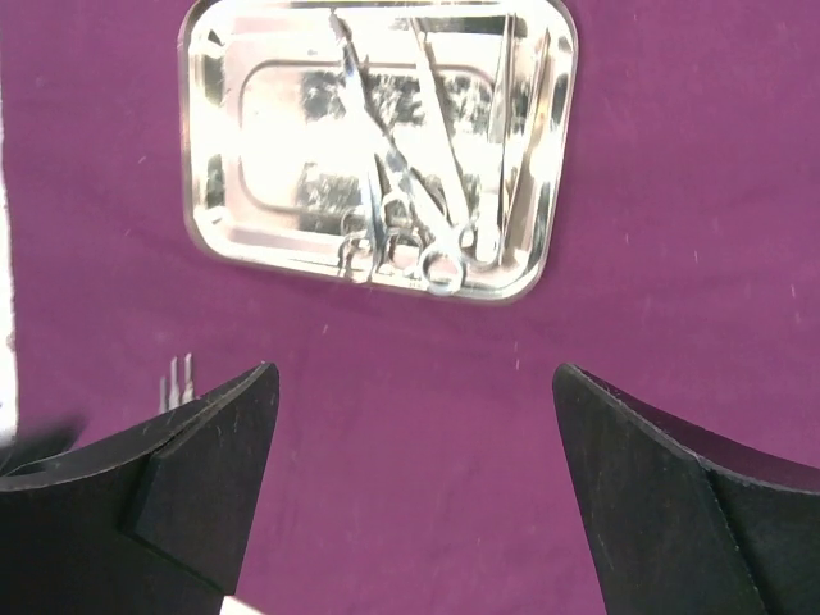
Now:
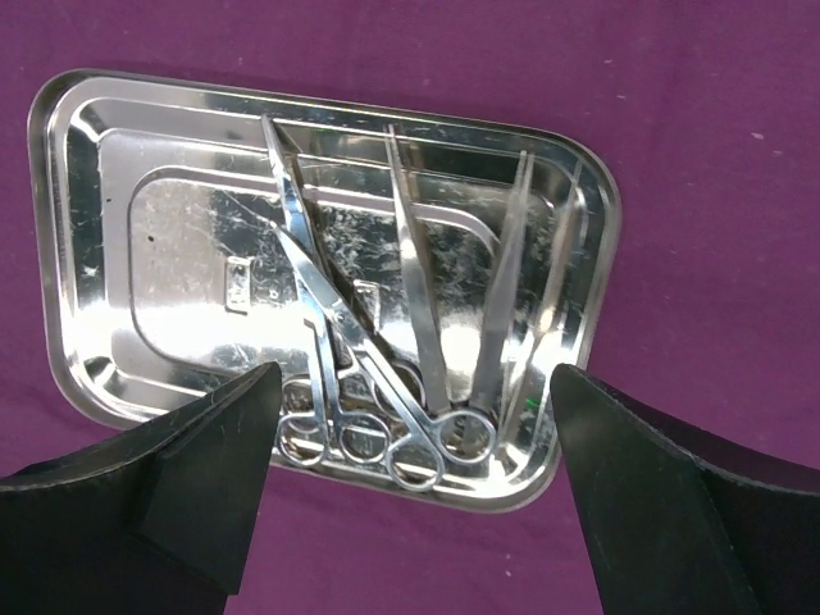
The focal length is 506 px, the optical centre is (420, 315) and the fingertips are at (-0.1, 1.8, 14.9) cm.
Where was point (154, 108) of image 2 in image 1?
[260, 18]
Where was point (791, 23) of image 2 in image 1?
out of view
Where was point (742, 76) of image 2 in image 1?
out of view
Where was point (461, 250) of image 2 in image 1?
[469, 91]
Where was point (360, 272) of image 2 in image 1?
[398, 119]
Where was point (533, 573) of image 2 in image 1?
[537, 362]
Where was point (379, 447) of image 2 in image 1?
[415, 260]
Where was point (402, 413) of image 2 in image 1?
[431, 226]
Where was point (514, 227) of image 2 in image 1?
[505, 68]
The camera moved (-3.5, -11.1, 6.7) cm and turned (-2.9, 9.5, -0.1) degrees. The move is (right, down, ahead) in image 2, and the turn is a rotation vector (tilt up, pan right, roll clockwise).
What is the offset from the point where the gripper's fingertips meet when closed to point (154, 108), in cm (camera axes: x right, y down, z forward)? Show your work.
Match in image 1: (260, 18)
Lens distortion: small
Corrected for the turn = (260, 18) rotated by (2.9, -9.5, 0.1) degrees = (155, -41)
Disparity in y = -41 - 108 = -149 px
Pixels from centre = -41 - 315 = -356 px
Depth = (focal length · move down - pixels from centre · move ahead) / disparity = (506 · (-11.1) - (-356) · 6.7) / (-149) = (-5616.6 - (-2385.2)) / (-149) = -3231.4 / (-149) = 21.7 cm
Right of the camera ≈ -11.6 cm
Down from the camera ≈ -9.0 cm
Offset = (right, down, depth) - fingertips = (-11.6, -9.0, 21.7) - (-0.1, 1.8, 14.9) = (-11.5, -10.8, 6.8) cm
Is that point where the fingertips would close? no
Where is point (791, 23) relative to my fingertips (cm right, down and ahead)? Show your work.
Match in image 1: out of view, so can't triangulate
Depth by eye ≈ 16.3 cm
Right of the camera ≈ 12.1 cm
Down from the camera ≈ -9.5 cm
Offset = (right, down, depth) - fingertips = (12.1, -9.5, 16.3) - (-0.1, 1.8, 14.9) = (12.2, -11.3, 1.4) cm
Is that point where the fingertips would close? no
